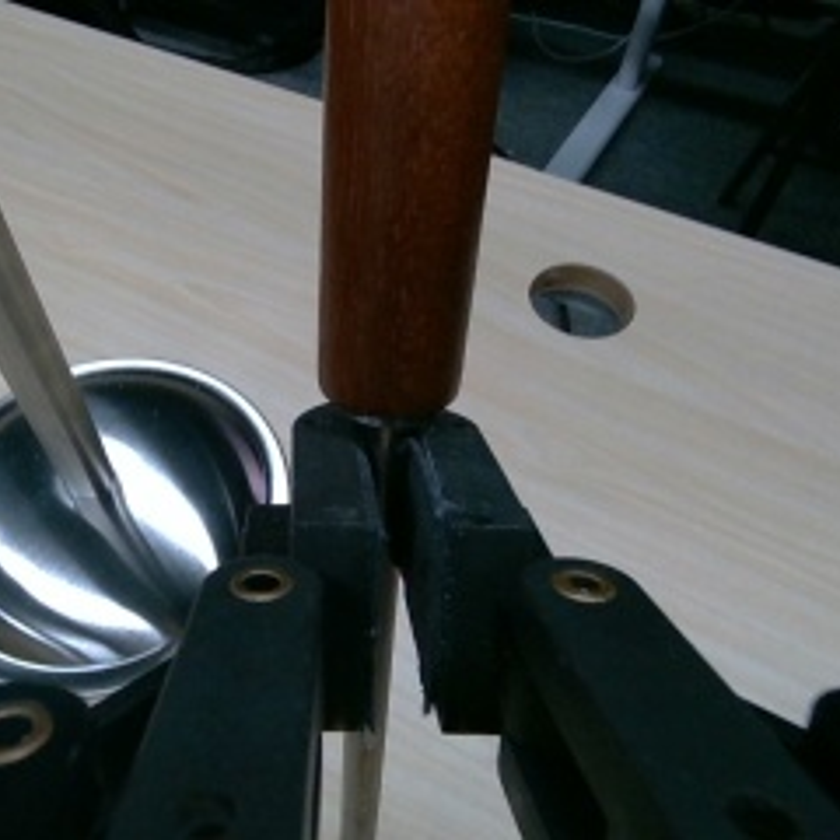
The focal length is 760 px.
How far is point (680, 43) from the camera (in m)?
1.819
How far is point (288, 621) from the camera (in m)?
0.067
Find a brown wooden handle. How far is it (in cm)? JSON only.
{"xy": [414, 50], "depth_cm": 7.4}
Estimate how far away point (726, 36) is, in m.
1.830
